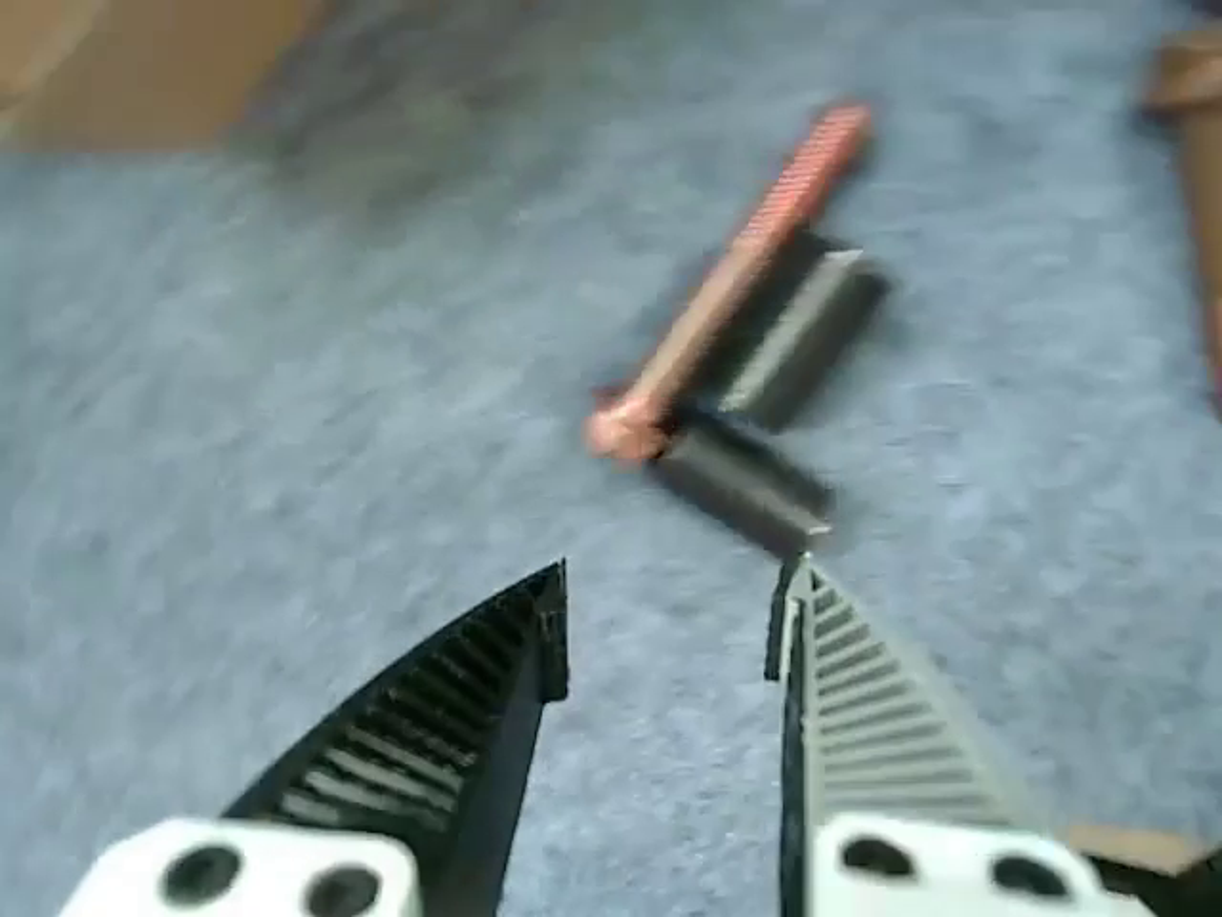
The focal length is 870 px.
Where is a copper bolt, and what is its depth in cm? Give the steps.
Position in the image: (625, 425)
Opposite edges: (609, 456), (870, 117)
Apparent size = √((870 − 609)² + (456 − 117)²) = 428 px
True size ≈ 7.4 cm
Distance from the camera = focal length × true size ÷ apparent size = 870 × 7.4 ÷ 428 = 15.0 cm
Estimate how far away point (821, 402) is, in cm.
16.7
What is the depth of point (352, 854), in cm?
7.3
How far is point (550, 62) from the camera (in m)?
0.145
